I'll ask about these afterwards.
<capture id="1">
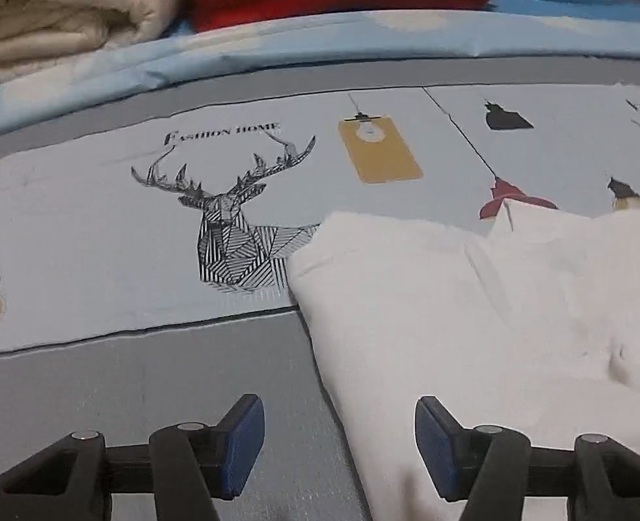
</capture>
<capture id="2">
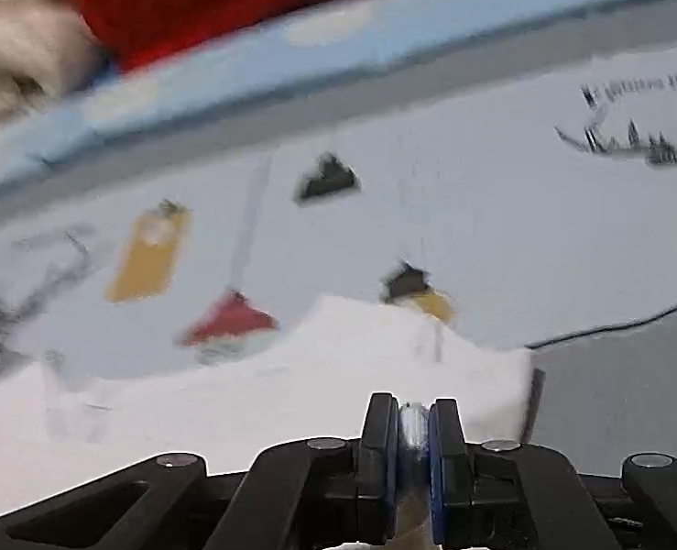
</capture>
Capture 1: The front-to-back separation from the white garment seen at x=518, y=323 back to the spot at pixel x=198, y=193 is 7 inches.
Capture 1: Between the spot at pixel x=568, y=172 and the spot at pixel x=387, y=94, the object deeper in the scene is the spot at pixel x=387, y=94.
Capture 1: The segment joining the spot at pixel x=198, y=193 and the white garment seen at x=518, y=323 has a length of 12 inches.
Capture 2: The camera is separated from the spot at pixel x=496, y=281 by 18 inches.
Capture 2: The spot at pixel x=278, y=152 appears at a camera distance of 27 inches.
